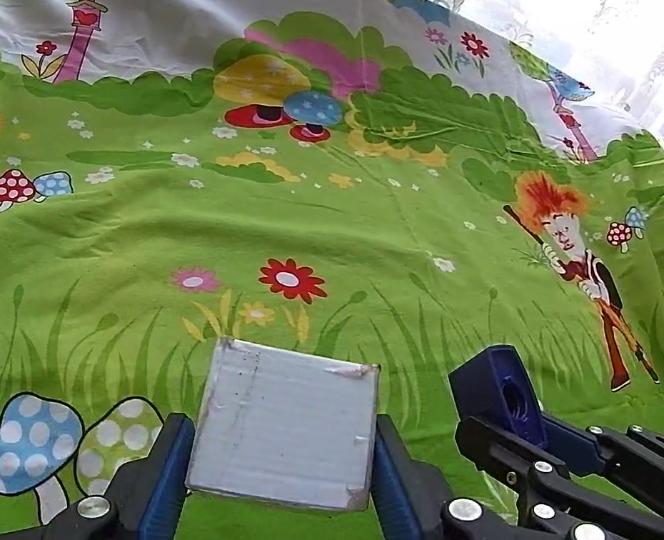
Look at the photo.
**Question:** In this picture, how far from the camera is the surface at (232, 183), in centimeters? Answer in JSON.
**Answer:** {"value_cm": 30.6}

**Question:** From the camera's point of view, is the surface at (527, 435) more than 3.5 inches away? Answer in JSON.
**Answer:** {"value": true}

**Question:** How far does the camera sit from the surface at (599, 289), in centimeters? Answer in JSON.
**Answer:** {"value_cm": 41.2}

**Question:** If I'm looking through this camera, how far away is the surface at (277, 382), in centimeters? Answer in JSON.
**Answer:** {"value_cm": 10.6}

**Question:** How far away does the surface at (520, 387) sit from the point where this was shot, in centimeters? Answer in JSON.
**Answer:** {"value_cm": 17.5}

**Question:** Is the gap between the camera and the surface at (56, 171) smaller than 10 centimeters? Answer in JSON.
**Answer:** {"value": false}

